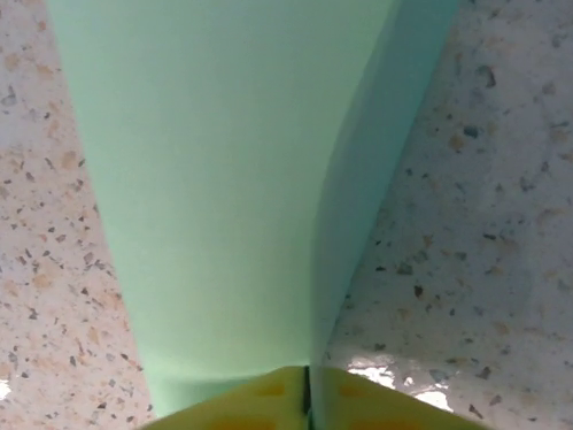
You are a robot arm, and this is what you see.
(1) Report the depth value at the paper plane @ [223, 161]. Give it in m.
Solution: About 0.102 m.
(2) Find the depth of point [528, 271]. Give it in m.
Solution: 0.090 m.
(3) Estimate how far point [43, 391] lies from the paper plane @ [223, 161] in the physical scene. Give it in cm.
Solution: Somewhere around 9.2 cm.
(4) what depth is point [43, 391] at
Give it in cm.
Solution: Maybe 13.4 cm.
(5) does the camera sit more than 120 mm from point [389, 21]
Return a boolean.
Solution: False
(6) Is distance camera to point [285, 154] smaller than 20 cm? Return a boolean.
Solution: True
